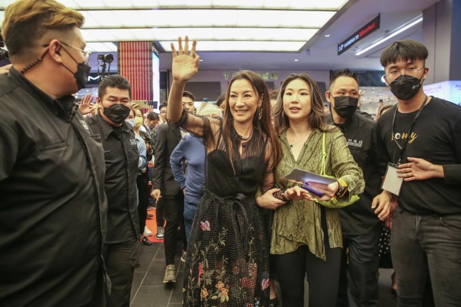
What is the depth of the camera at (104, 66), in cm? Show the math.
Opposite edges: (97, 55), (99, 83)
True size across the view ≈ 35.2 cm
Apparent size = sqrt((99 - 97)^2 + (83 - 55)^2) = 28 px
Focal length ≈ 280 px
Depth = focal length * true size / apparent size = 280 * 35.2 / 28 = 352.0 cm
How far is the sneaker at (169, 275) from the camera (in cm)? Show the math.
Opposite edges: (169, 264), (169, 283)
True size across the view ≈ 19.8 cm
Apparent size = 283 - 264 = 19 px
Depth = focal length * true size / apparent size = 280 * 19.8 / 19 = 291.8 cm
